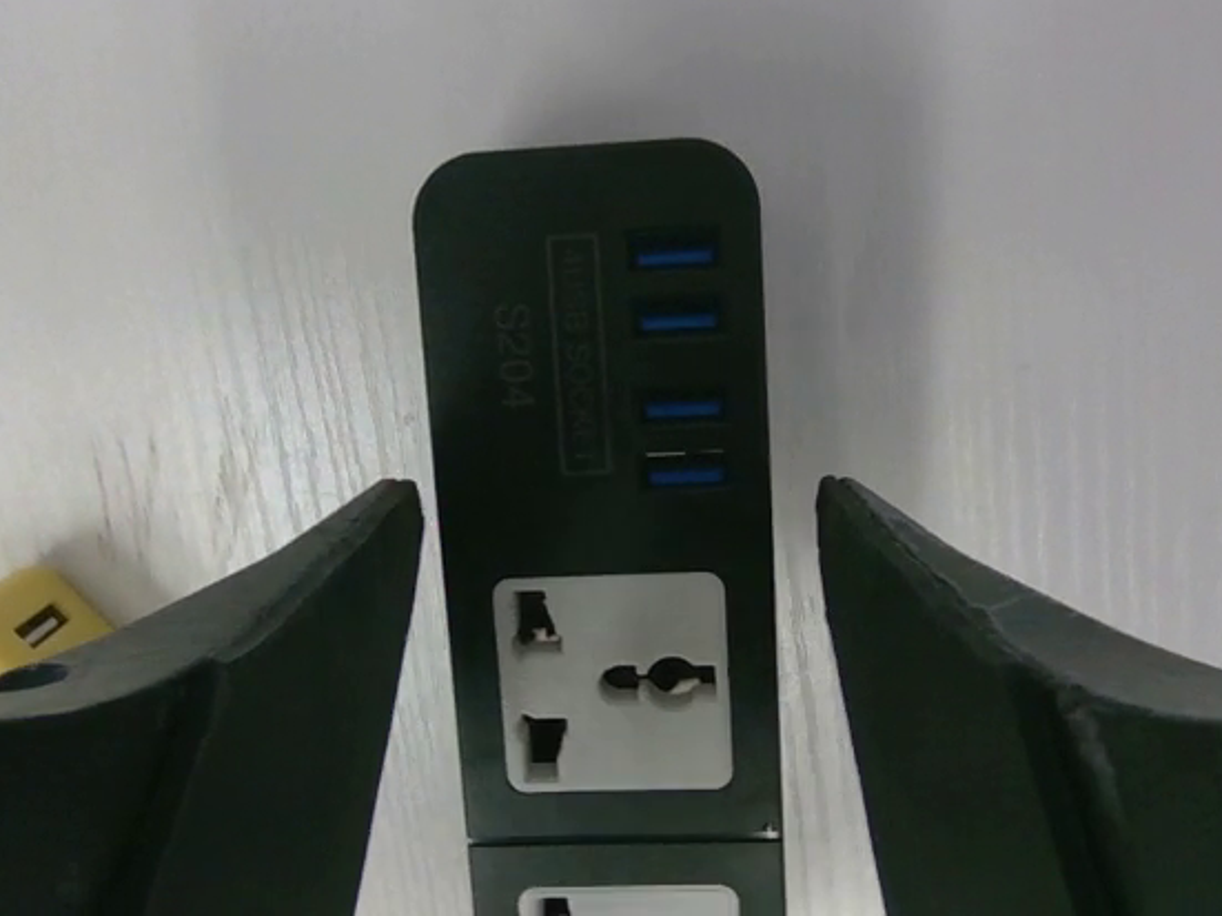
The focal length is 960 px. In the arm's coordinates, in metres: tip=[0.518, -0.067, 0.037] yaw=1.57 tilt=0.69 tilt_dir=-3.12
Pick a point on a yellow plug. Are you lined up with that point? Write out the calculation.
Yellow plug: at (32, 617)
Where the gripper would land, going straight down: (614, 495)
Error right in the image ≈ -0.105 m
Error up in the image ≈ -0.029 m
Image right, in the arm's axes = (cos(yaw), sin(yaw)) = (cos(1.57), sin(1.57)) = (0.001, 1.000)
Image up, in the arm's axes = (-sin(yaw), cos(yaw)) = (-1.000, 0.001)
Move = error right × image right + error up × image up = -0.105 × (0.001, 1.000) + (-0.029) × (-1.000, 0.001) = (0.029, -0.105) m
Goal = tip + move = (0.518, -0.067) + (0.029, -0.105) = (0.547, -0.172) m
Length of the move = √(0.029² + (-0.105)²) = 0.109 m
Lined up (within 0.02 m)? 0.109 ≥ 0.02, so no
